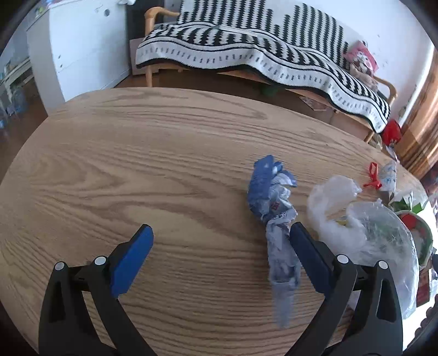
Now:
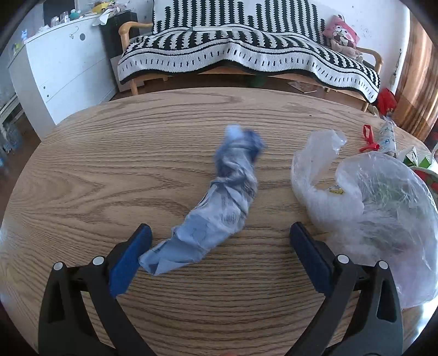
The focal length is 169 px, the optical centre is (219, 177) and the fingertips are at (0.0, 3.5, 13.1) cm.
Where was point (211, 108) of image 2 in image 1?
[238, 119]
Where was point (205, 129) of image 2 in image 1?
[233, 143]
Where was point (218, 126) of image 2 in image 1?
[244, 141]
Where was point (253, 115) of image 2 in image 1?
[276, 136]
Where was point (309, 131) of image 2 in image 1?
[323, 160]
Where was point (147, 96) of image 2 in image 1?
[172, 91]
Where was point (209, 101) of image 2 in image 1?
[235, 112]
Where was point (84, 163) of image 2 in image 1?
[101, 151]
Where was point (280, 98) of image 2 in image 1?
[300, 122]
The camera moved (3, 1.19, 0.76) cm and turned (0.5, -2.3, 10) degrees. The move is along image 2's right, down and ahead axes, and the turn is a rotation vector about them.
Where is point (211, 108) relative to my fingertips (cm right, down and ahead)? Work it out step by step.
In image 1: (238, 119)
Lens distortion: small
Corrected for the turn = (238, 119) rotated by (-0.5, 2.3, -10) degrees = (235, 117)
Parallax in x = 235 − 211 = 24 px
Pixels from centre = 235 − 219 = 16 px
Depth = (focal length × move right − pixels from centre × move ahead) / parallax = (169 × 3 − 16 × 0.76) / 24 = (507 − 12.16) / 24 = 494.84 / 24 = 20.6 cm
Right of the camera ≈ -1.0 cm
Down from the camera ≈ -9.1 cm
From the fingertips = (right, down, depth) − fingertips = (-1.0, -9.1, 20.6) − (0.0, 3.5, 13.1) = (-1.0, -12.6, 7.5) cm
Would the fingertips close on that exact spot? no
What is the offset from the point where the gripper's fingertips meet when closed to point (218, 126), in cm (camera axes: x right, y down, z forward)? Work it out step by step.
In image 1: (244, 141)
Lens distortion: small
Corrected for the turn = (244, 141) rotated by (-0.5, 2.3, -10) degrees = (244, 138)
Parallax in x = 244 − 218 = 26 px
Pixels from centre = 244 − 219 = 25 px
Depth = (focal length × move right − pixels from centre × move ahead) / parallax = (169 × 3 − 25 × 0.76) / 26 = (507 − 19) / 26 = 488 / 26 = 18.8 cm
Right of the camera ≈ -0.1 cm
Down from the camera ≈ -5.9 cm
From the fingertips = (right, down, depth) − fingertips = (-0.1, -5.9, 18.8) − (0.0, 3.5, 13.1) = (-0.1, -9.4, 5.7) cm
Would the fingertips close on that exact spot? no
